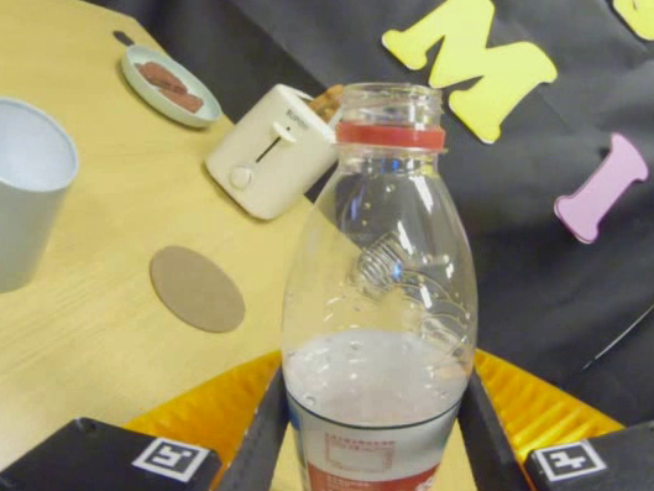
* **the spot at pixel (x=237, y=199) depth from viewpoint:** 50.4 cm
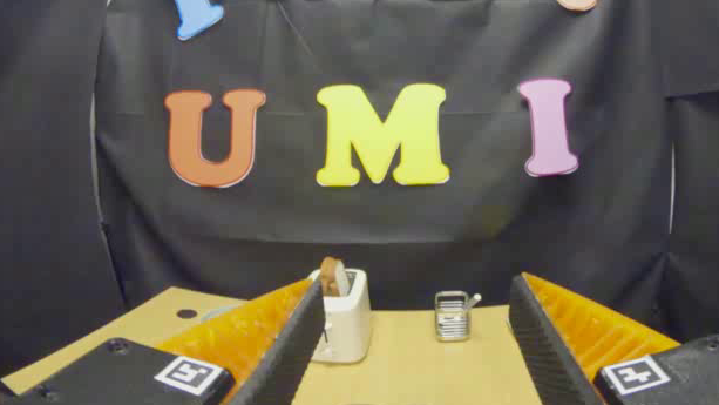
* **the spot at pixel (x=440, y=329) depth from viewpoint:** 75.3 cm
